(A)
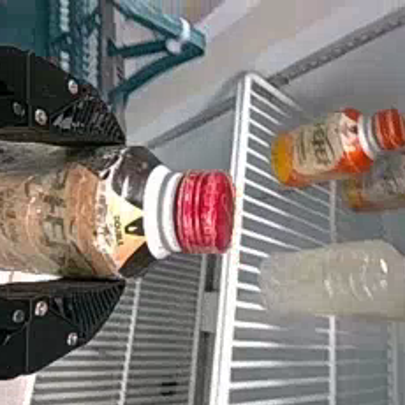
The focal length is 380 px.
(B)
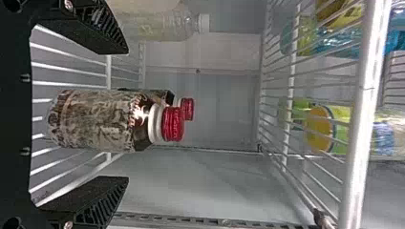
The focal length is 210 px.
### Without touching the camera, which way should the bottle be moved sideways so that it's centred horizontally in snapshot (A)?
left

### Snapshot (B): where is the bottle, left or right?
left

